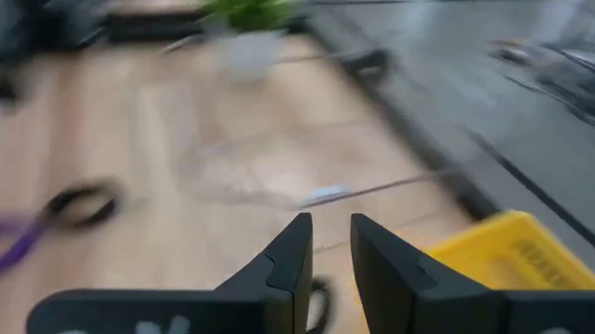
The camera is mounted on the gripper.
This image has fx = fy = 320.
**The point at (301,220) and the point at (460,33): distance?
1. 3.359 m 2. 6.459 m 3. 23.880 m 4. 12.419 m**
1.

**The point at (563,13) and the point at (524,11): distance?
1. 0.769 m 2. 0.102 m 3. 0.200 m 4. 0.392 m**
4.

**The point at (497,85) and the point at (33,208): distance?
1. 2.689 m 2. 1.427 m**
1.

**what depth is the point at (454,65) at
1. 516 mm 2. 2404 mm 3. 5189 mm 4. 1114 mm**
2.

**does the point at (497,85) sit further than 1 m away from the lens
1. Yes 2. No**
1.

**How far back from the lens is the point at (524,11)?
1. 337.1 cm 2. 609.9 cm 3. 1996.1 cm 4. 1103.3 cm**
1.

